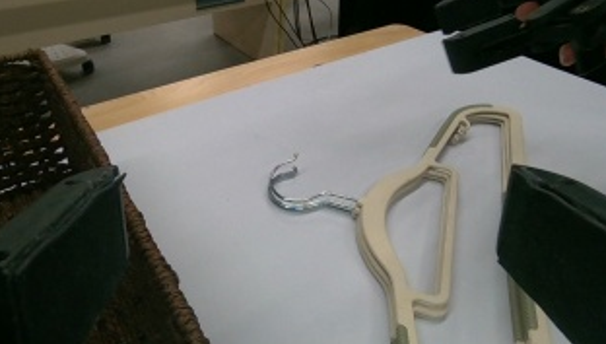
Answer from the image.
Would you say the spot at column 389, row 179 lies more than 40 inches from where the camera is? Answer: no
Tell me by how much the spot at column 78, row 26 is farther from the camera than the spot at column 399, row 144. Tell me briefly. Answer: About 33.1 inches.
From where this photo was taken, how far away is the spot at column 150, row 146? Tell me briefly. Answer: About 16.0 inches from the camera.
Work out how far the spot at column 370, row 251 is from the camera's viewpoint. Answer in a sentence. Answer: That's 12.5 inches.
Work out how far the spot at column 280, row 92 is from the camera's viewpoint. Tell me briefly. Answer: Roughly 20.1 inches.
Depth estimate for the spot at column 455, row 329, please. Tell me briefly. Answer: 11.0 inches.
